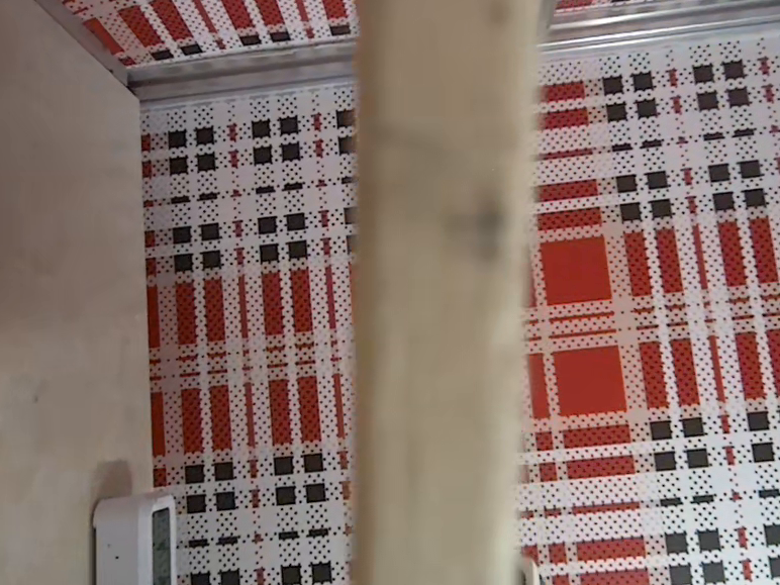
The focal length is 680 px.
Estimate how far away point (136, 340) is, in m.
0.705
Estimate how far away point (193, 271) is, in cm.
78.8
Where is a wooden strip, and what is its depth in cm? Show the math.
Position in the image: (425, 305)
Edge pixels: (354, 301), (523, 304)
Size in pixels = √((523 - 354)² + (304 - 301)²) = 169 px
True size ≈ 1.2 cm
Depth = focal length · true size / size in pixels = 680 · 1.2 / 169 = 4.8 cm
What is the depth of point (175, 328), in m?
0.782
